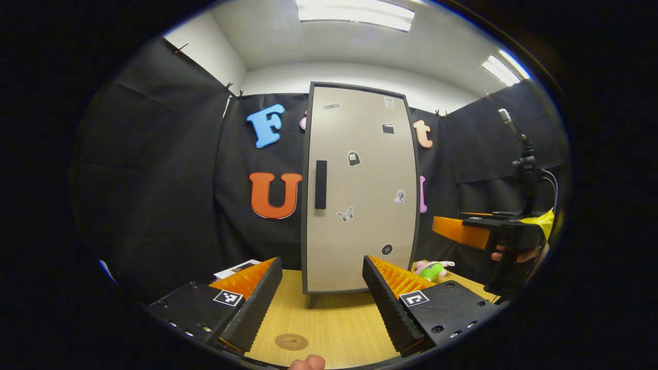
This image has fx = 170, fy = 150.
Depth of the printed card seen at column 237, row 267 from the viewer?
Answer:
556 mm
Give me the depth of the tall beige cabinet seen at column 360, row 190.
Answer:
465 mm
is pixel column 406, row 235 more distant from the lens than pixel column 250, row 86
Return a boolean.
Answer:
false
Report the depth value at pixel column 373, row 233.
Answer:
456 mm
Which of pixel column 413, row 195 and pixel column 232, row 146 is the camera farther from?
Answer:
pixel column 232, row 146
What depth would a depth sensor at the camera report for pixel column 216, row 150?
Answer:
872 mm
